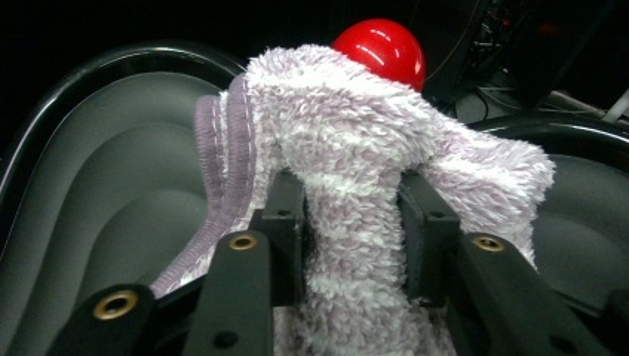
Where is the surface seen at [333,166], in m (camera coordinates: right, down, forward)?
(0.006, -0.003, 0.102)

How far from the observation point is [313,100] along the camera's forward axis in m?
0.112

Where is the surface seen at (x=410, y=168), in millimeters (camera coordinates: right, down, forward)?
(35, -3, 116)

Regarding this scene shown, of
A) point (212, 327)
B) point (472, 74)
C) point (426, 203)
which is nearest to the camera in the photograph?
point (212, 327)

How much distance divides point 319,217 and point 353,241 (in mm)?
13

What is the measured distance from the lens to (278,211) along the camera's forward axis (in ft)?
0.281

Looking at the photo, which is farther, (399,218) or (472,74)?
(472,74)

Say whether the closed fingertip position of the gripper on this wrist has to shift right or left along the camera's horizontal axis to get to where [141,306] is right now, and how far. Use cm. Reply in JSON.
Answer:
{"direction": "left", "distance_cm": 4.2}

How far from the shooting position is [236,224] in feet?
0.470

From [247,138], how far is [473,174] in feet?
0.294

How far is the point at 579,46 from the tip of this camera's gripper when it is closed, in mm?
1520

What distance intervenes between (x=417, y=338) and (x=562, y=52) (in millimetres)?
1576

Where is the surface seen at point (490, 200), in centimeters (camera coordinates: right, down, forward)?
(6.0, 0.8, 10.9)

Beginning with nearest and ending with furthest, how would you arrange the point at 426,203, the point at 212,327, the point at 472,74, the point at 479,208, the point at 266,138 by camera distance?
the point at 212,327 → the point at 426,203 → the point at 479,208 → the point at 266,138 → the point at 472,74

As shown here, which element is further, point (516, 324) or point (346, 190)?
point (346, 190)

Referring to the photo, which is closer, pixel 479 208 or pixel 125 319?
pixel 125 319

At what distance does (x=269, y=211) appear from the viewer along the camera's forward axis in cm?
8.6

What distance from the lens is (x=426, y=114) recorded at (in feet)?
0.358

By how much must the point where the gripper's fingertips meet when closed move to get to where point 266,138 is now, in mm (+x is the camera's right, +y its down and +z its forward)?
(-29, -23, 21)

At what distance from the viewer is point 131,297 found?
0.064 m

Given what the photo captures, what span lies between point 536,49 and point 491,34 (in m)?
0.203

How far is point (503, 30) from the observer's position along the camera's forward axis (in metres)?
1.562

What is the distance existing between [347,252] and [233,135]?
0.076 metres

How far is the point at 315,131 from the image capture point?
107mm

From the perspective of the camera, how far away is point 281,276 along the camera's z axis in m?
0.085

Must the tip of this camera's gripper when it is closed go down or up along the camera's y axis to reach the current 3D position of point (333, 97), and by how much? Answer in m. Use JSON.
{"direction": "up", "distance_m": 0.033}

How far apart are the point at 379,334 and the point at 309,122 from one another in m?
0.068
